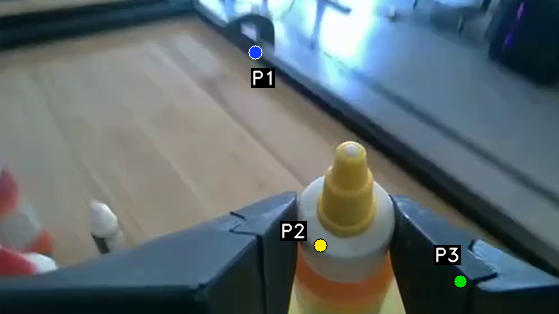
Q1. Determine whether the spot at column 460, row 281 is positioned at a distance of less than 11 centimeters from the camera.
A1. yes

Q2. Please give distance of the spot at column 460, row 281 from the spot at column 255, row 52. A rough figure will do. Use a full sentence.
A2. Measured point to point, the spot at column 460, row 281 and the spot at column 255, row 52 are 50 centimeters apart.

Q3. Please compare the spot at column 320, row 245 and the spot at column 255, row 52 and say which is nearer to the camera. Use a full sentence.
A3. Measured from the camera, the closer of the spot at column 320, row 245 and the spot at column 255, row 52 is the spot at column 320, row 245.

